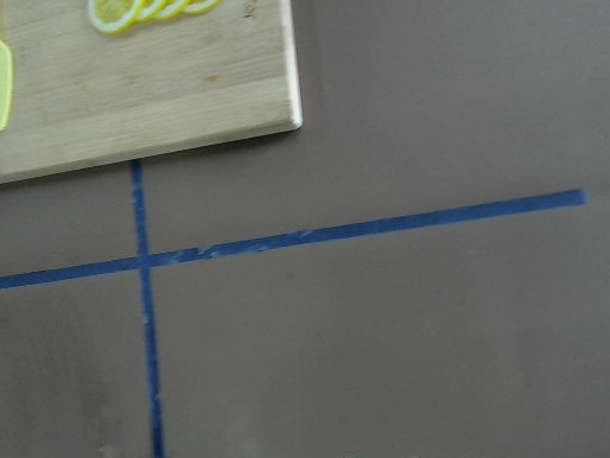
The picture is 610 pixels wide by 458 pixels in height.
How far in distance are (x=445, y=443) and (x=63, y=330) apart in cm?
31.0

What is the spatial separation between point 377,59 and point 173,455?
0.328 meters

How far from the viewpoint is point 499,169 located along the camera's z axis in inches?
14.38

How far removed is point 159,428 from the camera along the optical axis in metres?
0.416

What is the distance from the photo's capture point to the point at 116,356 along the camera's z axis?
0.435 meters

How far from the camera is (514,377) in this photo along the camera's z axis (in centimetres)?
34.5

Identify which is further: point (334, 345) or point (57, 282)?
point (57, 282)

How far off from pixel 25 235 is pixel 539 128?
0.416 m

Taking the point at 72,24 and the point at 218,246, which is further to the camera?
the point at 72,24

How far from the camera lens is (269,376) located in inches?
15.57

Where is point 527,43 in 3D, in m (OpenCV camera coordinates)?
(0.152, -0.127, 0.370)

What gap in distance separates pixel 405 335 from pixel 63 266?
0.285 meters

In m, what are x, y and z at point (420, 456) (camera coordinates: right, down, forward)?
(0.077, 0.151, 0.357)

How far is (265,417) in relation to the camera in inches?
15.46

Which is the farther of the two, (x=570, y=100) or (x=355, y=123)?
(x=355, y=123)

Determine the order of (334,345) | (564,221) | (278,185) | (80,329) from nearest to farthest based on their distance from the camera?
1. (564,221)
2. (334,345)
3. (278,185)
4. (80,329)

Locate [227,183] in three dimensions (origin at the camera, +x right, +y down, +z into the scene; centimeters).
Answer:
(-5.9, -3.5, 42.6)

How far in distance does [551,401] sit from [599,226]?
0.116 m

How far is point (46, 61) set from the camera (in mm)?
472

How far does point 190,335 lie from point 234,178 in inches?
4.86

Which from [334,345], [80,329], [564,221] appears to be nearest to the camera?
[564,221]

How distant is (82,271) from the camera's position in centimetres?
45.6

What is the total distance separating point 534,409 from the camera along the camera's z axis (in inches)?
13.35
